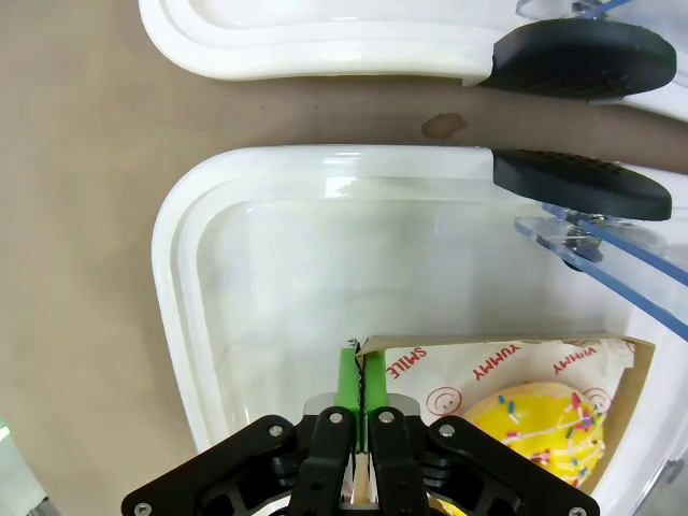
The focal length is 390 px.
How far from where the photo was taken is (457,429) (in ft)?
0.317

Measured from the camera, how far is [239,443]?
0.093 metres

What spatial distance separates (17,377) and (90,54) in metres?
0.233

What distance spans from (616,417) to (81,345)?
30.8 centimetres

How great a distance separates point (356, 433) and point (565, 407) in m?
0.100

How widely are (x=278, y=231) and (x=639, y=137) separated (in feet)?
0.550

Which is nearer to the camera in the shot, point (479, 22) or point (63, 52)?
point (479, 22)

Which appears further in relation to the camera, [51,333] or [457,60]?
[51,333]

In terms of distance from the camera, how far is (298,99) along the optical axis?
0.143 m

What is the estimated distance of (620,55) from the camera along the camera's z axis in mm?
69

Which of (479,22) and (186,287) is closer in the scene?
(479,22)

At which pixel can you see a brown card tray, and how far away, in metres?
(505,360), 0.159 metres

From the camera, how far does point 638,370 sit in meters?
0.156

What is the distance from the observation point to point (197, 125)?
14.8cm

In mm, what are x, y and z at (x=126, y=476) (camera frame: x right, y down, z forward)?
(-163, 157, 229)

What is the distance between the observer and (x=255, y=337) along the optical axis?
0.547 ft

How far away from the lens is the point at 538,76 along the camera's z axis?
0.334ft

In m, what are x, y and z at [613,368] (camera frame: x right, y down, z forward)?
(0.135, 0.051, 0.159)
